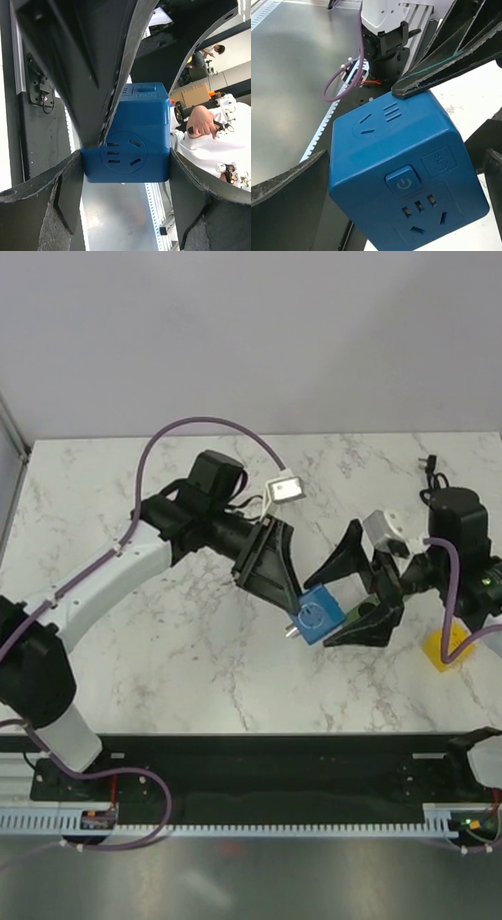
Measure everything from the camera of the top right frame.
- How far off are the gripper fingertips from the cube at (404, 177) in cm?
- 3.8 centimeters
